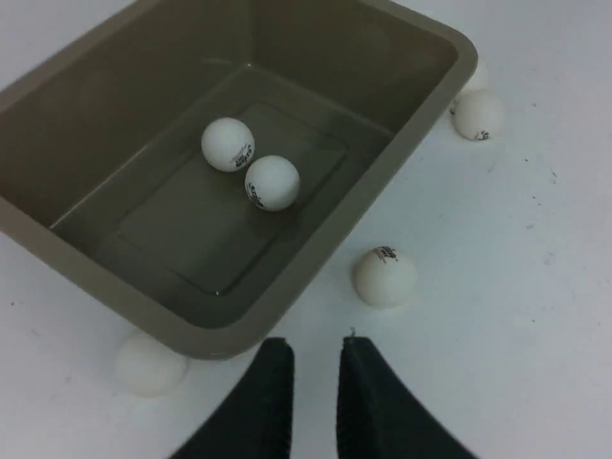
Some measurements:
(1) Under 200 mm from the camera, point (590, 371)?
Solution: nope
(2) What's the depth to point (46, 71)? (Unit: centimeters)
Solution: 34.1
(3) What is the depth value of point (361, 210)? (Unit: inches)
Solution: 11.9
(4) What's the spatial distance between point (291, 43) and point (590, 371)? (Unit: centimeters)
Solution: 33.4
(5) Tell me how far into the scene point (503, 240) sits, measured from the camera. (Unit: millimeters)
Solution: 413
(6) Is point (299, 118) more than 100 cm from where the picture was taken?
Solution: nope
